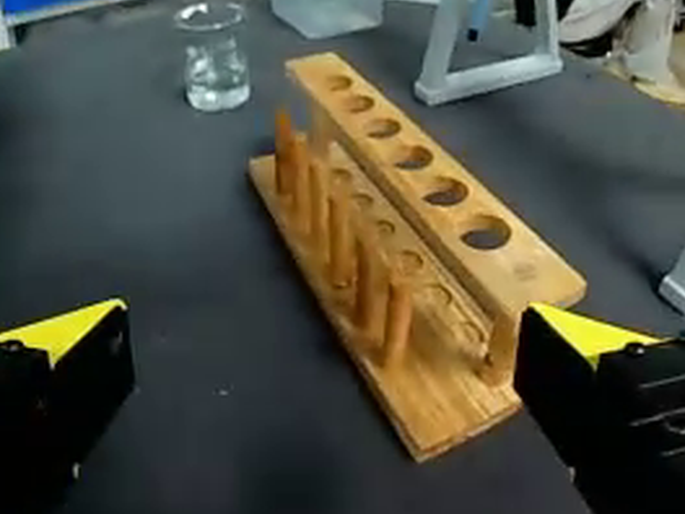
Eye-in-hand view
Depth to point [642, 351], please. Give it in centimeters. 8.0 centimeters or so.
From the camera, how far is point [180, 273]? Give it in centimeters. 32.1 centimeters, roughly.
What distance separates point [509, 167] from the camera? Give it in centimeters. I'd say 39.2 centimeters.
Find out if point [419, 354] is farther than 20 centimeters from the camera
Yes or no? yes
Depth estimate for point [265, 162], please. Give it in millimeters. 377 millimeters.
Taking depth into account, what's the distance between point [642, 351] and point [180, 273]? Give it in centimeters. Somewhere around 28.1 centimeters.
